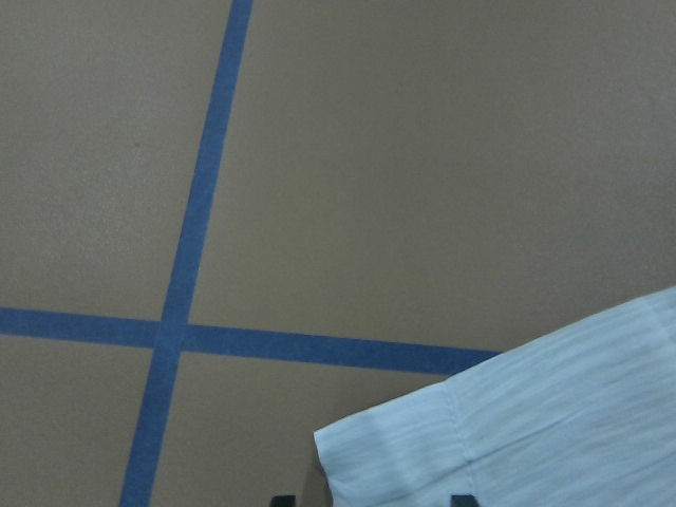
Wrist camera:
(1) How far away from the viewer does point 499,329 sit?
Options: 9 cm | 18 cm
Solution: 18 cm
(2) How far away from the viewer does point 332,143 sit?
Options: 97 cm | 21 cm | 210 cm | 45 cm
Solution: 21 cm
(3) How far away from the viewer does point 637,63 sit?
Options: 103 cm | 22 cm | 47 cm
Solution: 22 cm
